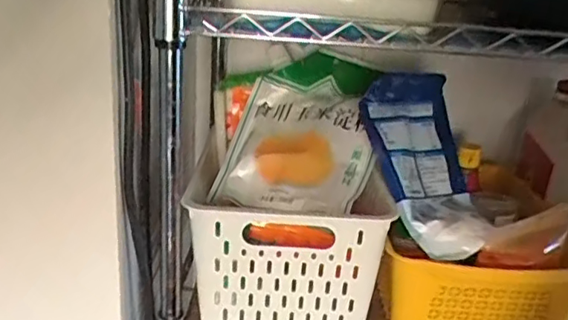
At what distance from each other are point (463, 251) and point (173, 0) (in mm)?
308

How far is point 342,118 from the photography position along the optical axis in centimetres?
63.3

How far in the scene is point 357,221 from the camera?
0.472m

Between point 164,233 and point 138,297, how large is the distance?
6.0 centimetres

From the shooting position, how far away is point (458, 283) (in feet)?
1.604

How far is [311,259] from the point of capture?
0.491 metres

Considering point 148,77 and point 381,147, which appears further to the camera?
point 381,147

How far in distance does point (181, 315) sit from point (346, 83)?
359 mm

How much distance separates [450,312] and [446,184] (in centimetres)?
12.5

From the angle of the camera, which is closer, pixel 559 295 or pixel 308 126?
pixel 559 295

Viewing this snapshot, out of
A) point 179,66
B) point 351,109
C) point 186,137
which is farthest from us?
point 186,137

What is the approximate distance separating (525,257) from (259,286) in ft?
0.771

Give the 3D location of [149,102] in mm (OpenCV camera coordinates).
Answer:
(-108, -46, 461)

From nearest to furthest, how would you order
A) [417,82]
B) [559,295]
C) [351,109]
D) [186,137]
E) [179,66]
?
1. [179,66]
2. [559,295]
3. [417,82]
4. [351,109]
5. [186,137]

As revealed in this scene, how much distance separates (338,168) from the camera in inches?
23.40

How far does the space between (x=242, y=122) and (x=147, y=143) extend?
0.686 ft

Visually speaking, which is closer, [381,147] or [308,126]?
[381,147]

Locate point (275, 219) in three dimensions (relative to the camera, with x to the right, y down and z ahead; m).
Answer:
(-0.007, 0.049, 0.472)

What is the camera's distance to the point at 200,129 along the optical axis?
76.9cm

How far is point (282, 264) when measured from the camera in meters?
0.495

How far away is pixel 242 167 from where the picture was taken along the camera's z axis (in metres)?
0.598

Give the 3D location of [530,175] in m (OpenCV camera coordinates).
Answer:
(0.313, 0.019, 0.728)

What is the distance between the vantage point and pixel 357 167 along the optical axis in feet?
1.967
